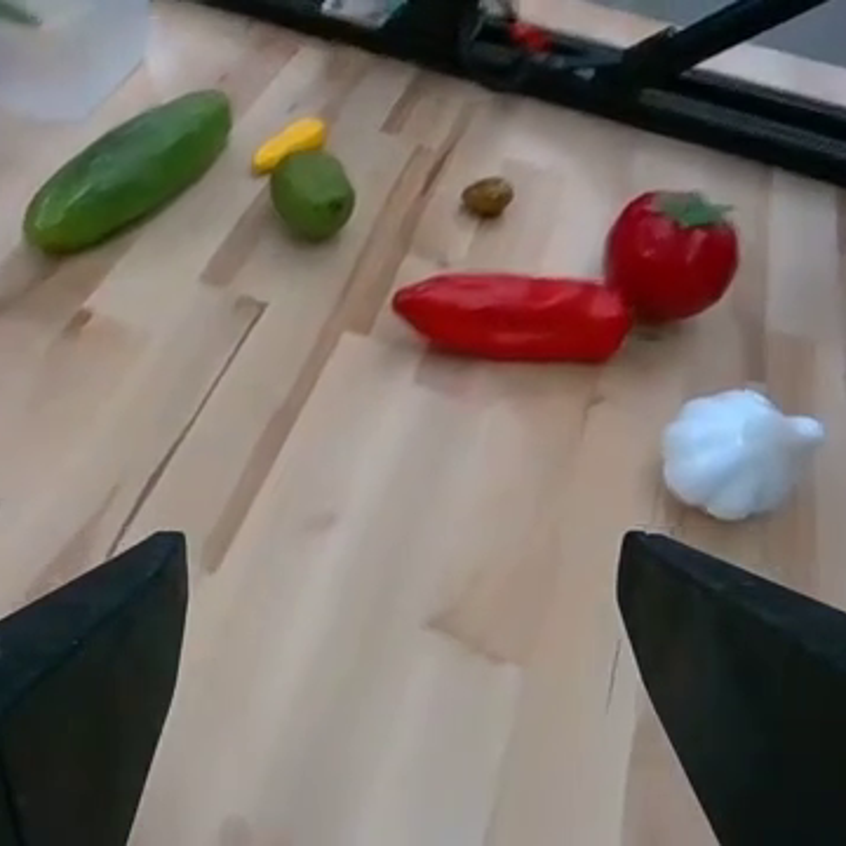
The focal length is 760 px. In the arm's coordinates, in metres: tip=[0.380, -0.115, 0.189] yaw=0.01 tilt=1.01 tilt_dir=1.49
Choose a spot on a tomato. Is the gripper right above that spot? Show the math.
Tomato: at (673, 238)
Going straight down, the gripper lands at: (292, 827)
Gap right in the image ≈ 0.180 m
Gap up in the image ≈ 0.264 m
Image right, in the arm's axes = (cos(yaw), sin(yaw)) = (cos(0.01), sin(0.01)) = (1.000, 0.010)
Image up, in the arm's axes = (-sin(yaw), cos(yaw)) = (-0.010, 1.000)
Move = gap right · image right + gap up · image up = 0.180 · (1.000, 0.010) + 0.264 · (-0.010, 1.000) = (0.177, 0.266) m
Target = tip + move = (0.380, -0.115) + (0.177, 0.266) = (0.557, 0.151) m
Length of the move = √(0.177² + 0.266²) = 0.320 m
Lined up (within 0.02 m)? 0.320 ≥ 0.02, so no
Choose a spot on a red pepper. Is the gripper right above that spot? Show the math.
Red pepper: at (489, 316)
Going straight down, the gripper lands at: (292, 827)
Gap right in the image ≈ 0.089 m
Gap up in the image ≈ 0.231 m
Image right, in the arm's axes = (cos(yaw), sin(yaw)) = (cos(0.01), sin(0.01)) = (1.000, 0.010)
Image up, in the arm's axes = (-sin(yaw), cos(yaw)) = (-0.010, 1.000)
Move = gap right · image right + gap up · image up = 0.089 · (1.000, 0.010) + 0.231 · (-0.010, 1.000) = (0.087, 0.232) m
Target = tip + move = (0.380, -0.115) + (0.087, 0.232) = (0.467, 0.117) m
Length of the move = √(0.087² + 0.232²) = 0.248 m
Lined up (within 0.02 m)? 0.248 ≥ 0.02, so no
